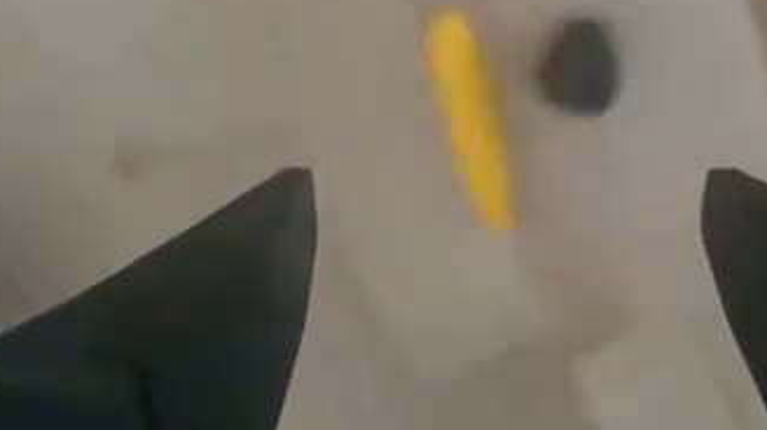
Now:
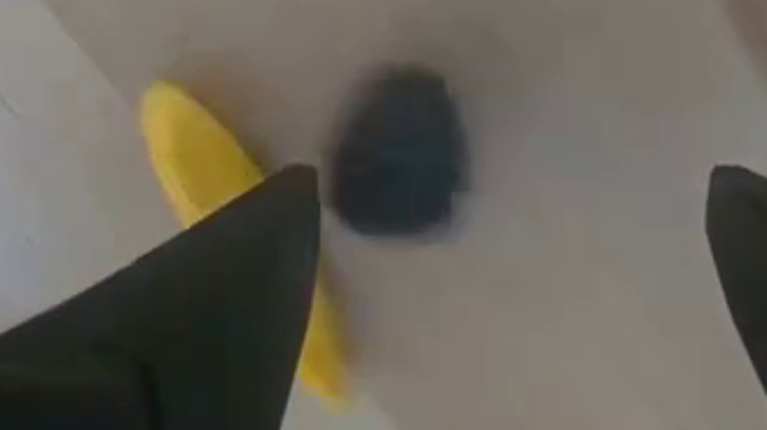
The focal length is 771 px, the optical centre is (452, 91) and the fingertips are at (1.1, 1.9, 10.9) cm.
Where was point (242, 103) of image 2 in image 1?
[490, 26]
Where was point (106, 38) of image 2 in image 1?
out of view
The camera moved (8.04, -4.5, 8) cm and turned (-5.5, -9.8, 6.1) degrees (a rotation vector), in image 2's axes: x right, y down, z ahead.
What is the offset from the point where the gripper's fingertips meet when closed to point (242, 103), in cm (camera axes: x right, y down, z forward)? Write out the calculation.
Match in image 1: (490, 26)
Lens distortion: small
With the camera's turn undone = (490, 26) rotated by (5.5, 9.8, -6.1) degrees = (614, -63)
Parallax in x = 614 - 242 = 372 px
Pixels from centre = 614 - 452 = 162 px
Depth = (focal length * move right - pixels from centre * move ahead) / parallax = (771 * 8.04 - 162 * 8) / 372 = (6198.84 - 1296) / 372 = 4902.84 / 372 = 13.2 cm
Right of the camera = (x - centre x) * depth / focal length = (242 - 452) * 13.2 / 771 = -3.6 cm
Down from the camera = (y - centre y) * depth / focal length = (103 - 91) * 13.2 / 771 = 0.2 cm
From the fingertips = (right, down, depth) - fingertips = (-3.6, 0.2, 13.2) - (1.1, 1.9, 10.9) = (-4.7, -1.7, 2.3) cm
Between the fingers? no
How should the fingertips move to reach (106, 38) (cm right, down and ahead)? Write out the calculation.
Match in image 1: out of view, so can't triangulate
Depth by eye: about 12.6 cm
Right of the camera = (x - centre x) * depth / focal length = (106 - 452) * 12.6 / 771 = -5.7 cm
Down from the camera = (y - centre y) * depth / focal length = (38 - 91) * 12.6 / 771 = -0.9 cm
From the fingertips = (right, down, depth) - fingertips = (-5.7, -0.9, 12.6) - (1.1, 1.9, 10.9) = (-6.8, -2.8, 1.7) cm
Between the fingers? no
